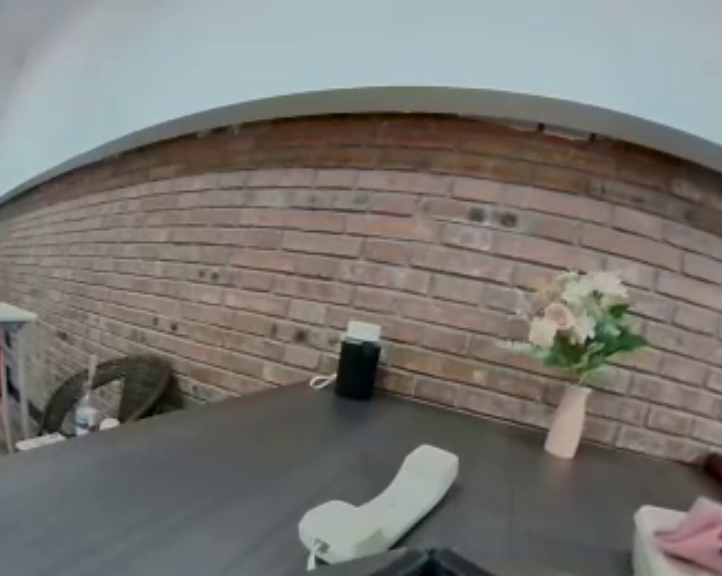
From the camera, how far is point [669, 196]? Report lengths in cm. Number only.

57.4

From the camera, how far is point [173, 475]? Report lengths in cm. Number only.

27.9

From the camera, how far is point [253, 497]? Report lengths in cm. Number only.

26.5

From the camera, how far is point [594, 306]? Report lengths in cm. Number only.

43.3

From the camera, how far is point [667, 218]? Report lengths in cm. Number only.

57.1

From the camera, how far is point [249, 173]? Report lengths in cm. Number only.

103.4

